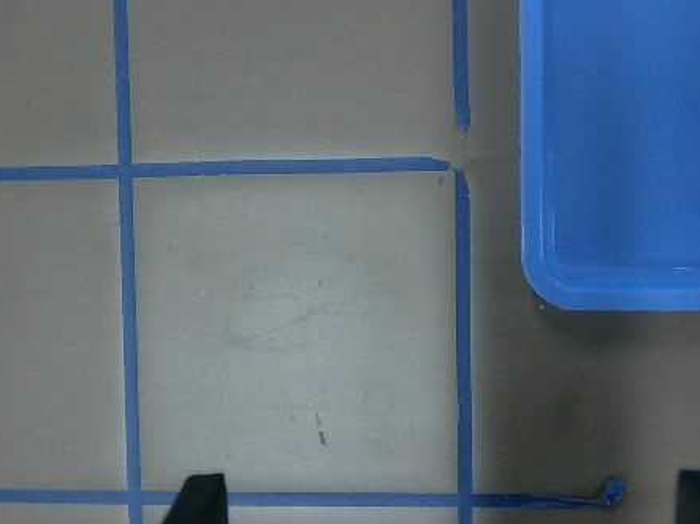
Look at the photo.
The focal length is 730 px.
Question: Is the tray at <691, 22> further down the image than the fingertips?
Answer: no

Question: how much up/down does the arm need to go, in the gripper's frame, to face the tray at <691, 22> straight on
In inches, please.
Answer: up 5.9in

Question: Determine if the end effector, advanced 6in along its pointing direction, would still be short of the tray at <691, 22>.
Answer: yes

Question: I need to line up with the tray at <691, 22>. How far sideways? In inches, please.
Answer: right 7.3in

